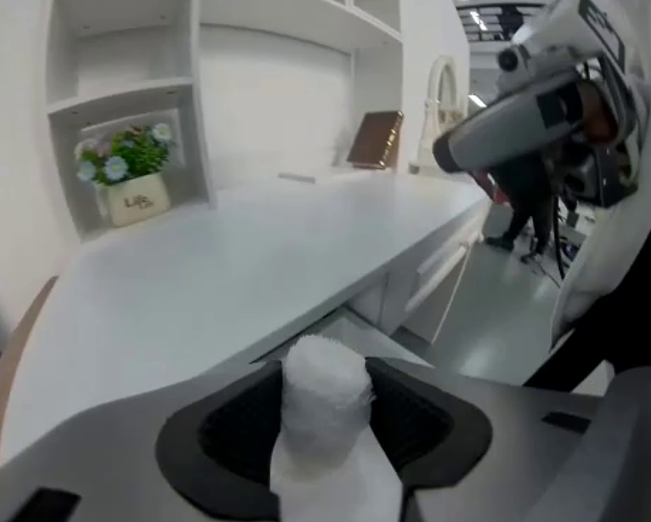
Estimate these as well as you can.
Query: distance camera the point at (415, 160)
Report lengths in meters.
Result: 1.361 m
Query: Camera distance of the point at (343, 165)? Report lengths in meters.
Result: 0.852 m
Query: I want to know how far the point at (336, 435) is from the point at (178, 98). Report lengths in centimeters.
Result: 60.1 cm
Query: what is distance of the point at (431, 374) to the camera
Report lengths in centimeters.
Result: 7.2 cm
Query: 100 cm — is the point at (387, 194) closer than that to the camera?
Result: yes
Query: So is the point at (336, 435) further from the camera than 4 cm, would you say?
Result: yes
